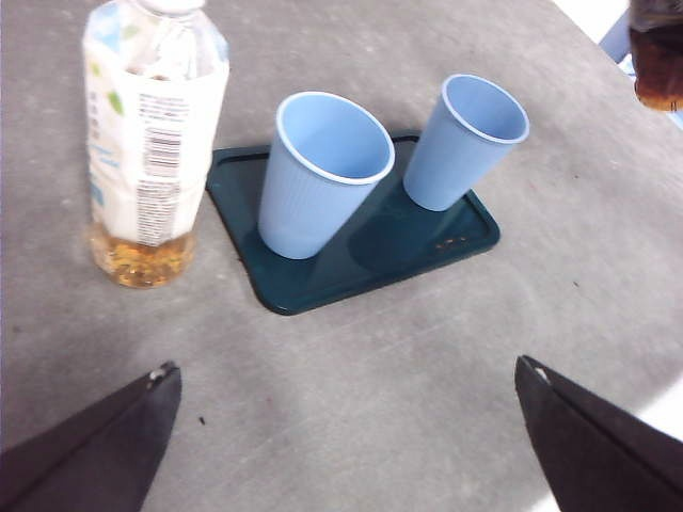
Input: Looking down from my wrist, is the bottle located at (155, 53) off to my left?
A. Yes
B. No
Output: A
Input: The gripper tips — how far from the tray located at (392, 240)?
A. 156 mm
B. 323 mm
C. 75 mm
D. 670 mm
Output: B
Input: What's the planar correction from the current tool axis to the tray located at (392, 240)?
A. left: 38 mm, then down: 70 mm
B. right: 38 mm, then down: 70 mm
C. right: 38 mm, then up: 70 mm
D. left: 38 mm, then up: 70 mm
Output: B
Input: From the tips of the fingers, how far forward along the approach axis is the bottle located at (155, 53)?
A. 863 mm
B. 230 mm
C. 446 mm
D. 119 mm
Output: D
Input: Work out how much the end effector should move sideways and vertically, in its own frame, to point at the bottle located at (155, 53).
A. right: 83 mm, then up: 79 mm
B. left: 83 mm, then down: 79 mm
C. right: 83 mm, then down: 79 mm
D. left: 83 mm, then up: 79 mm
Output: D
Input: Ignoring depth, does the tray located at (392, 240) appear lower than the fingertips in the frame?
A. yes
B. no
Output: B
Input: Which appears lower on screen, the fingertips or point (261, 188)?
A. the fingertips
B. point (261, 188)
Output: A
